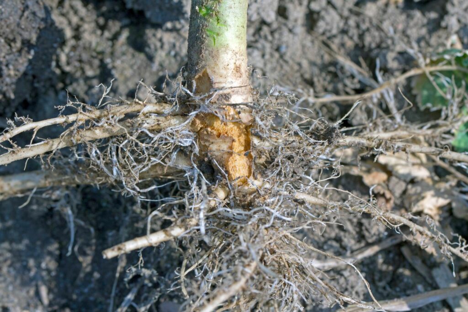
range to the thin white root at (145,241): 17.1 centimetres.
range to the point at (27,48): 22.3 centimetres.
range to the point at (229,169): 19.2 centimetres.
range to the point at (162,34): 23.6 centimetres.
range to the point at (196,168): 19.4 centimetres.
